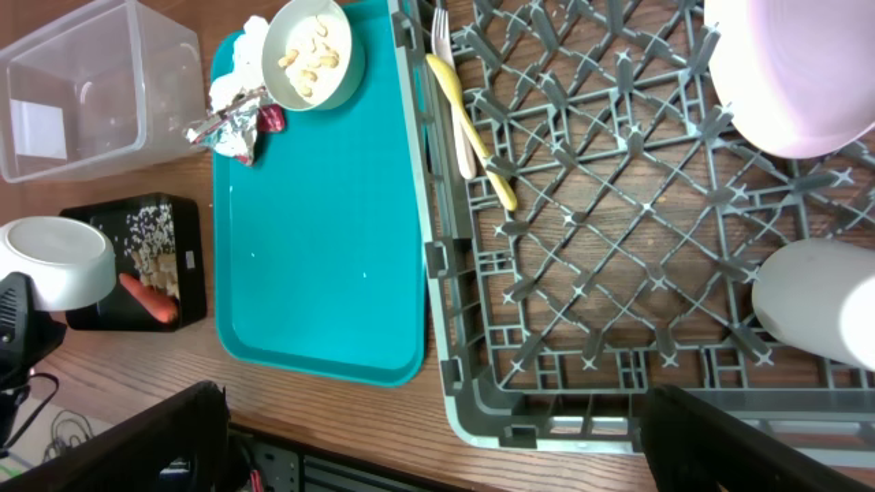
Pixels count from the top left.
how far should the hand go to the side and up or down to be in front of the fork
right by 0.005 meters, up by 0.066 meters
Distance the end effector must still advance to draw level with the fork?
about 0.377 meters
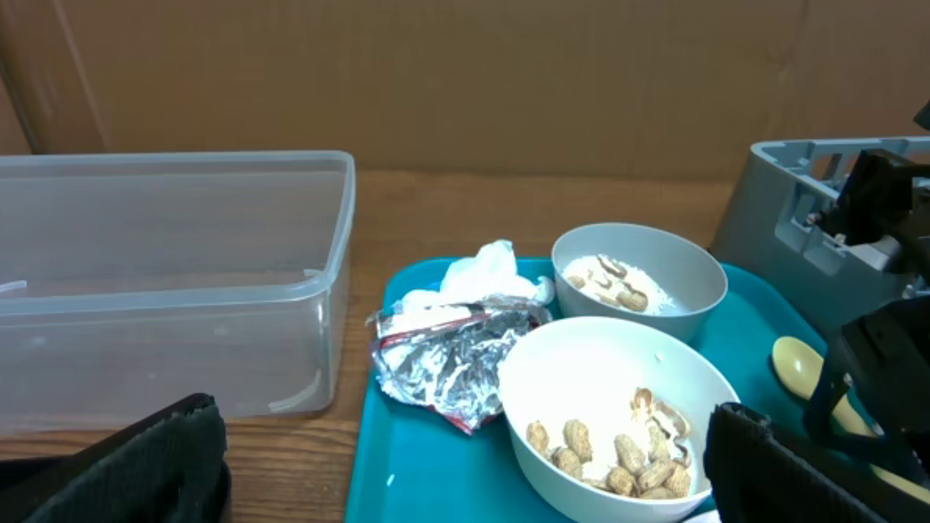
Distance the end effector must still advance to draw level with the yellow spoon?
about 0.190 meters
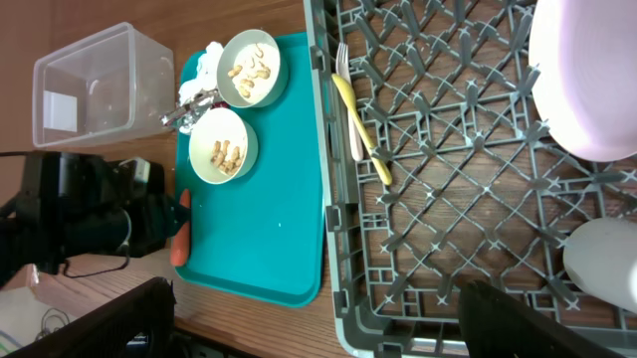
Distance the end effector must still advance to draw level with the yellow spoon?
about 0.339 meters
